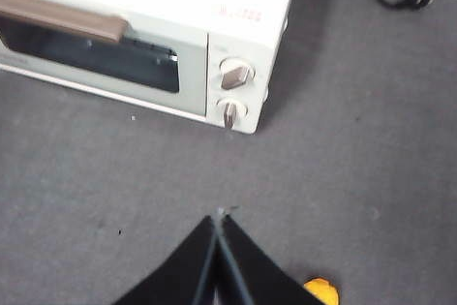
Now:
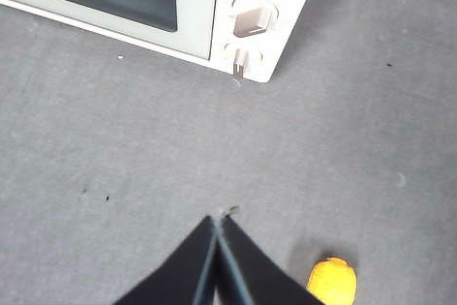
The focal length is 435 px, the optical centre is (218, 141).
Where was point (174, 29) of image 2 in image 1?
[177, 91]
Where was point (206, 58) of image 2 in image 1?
[203, 114]
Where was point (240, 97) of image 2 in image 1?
[232, 147]
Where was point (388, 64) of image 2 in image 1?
[356, 118]
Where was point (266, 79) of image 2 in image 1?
[253, 130]
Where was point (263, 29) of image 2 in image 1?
[243, 82]
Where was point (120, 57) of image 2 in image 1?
[133, 118]
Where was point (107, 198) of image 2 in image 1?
[120, 232]
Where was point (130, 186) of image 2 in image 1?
[139, 222]
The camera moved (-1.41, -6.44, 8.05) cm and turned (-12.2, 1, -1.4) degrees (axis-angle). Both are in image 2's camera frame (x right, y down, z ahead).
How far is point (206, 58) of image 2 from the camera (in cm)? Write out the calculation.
Match in image 1: (203, 114)
Lens distortion: small
Without the rotation = (203, 114) rotated by (12.2, -1, 1.4) degrees = (197, 18)
Shift in y = 18 - 58 = -40 px
Pixels from centre = 18 - 141 = -123 px
Depth = (focal length × move down - pixels from centre × move ahead) / shift = (435 × (-6.44) - (-123) × 8.05) / (-40) = (-2801.4 - (-990.15)) / (-40) = -1811.25 / (-40) = 45.3 cm
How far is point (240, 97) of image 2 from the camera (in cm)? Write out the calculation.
Match in image 1: (232, 147)
Lens distortion: small
Without the rotation = (232, 147) rotated by (12.2, -1, 1.4) degrees = (226, 53)
Shift in y = 53 - 97 = -44 px
Pixels from centre = 53 - 141 = -88 px
Depth = (focal length × move down - pixels from centre × move ahead) / shift = (435 × (-6.44) - (-88) × 8.05) / (-44) = (-2801.4 - (-708.4)) / (-44) = -2093 / (-44) = 47.6 cm
